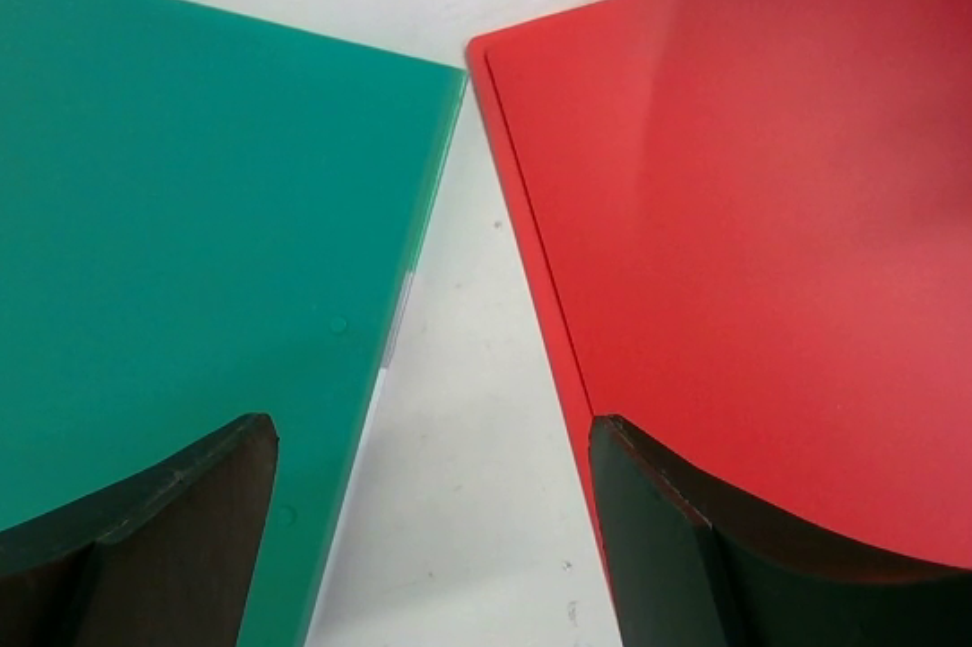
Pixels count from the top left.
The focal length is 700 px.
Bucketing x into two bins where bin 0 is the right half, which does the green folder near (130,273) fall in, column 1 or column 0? column 1
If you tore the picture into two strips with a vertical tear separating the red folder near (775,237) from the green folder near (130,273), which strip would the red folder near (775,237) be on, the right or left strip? right
